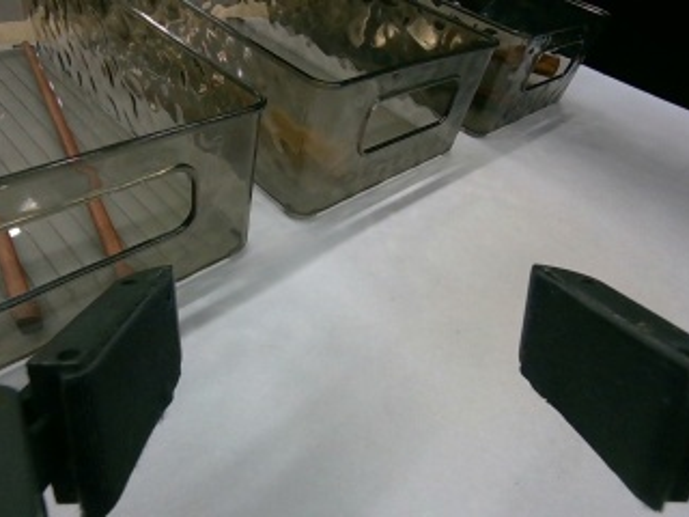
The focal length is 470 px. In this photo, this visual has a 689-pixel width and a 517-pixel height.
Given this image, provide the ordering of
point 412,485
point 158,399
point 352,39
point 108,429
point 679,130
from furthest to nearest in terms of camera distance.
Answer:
point 679,130
point 352,39
point 412,485
point 158,399
point 108,429

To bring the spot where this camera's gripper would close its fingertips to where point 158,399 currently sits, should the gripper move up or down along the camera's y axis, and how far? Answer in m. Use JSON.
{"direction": "down", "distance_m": 0.019}

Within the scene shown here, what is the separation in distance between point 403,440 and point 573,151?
11.77 inches

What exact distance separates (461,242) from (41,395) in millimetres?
232

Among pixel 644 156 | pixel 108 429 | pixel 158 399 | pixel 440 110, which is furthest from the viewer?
pixel 644 156

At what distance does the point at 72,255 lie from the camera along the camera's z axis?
0.196 m

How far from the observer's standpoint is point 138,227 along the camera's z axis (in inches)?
7.48

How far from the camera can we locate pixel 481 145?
35.5 cm

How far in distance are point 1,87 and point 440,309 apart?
0.298 metres

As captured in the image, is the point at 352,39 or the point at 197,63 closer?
the point at 197,63

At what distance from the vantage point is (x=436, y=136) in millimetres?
302

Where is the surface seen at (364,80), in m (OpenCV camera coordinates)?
(0.009, -0.079, 0.209)

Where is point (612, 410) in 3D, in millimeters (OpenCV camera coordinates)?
(42, 24, 76)

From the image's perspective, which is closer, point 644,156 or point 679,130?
point 644,156

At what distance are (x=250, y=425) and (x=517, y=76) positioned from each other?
0.299 metres

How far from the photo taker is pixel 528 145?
0.370 m

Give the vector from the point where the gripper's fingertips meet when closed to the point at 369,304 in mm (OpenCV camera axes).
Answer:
(9, 14, 104)

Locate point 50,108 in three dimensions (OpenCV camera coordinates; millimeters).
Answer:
(-176, -90, 267)

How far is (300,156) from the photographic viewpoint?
225 millimetres

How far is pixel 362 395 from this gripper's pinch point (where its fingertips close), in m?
0.082

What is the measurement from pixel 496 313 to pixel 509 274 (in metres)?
0.032

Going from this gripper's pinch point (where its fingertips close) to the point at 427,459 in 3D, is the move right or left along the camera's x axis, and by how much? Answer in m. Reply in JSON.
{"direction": "right", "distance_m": 0.027}

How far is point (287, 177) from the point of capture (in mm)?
239

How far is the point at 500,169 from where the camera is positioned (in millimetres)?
336

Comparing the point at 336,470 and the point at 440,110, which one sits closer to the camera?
the point at 336,470

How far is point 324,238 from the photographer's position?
0.243 metres

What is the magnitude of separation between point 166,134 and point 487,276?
17.4 cm
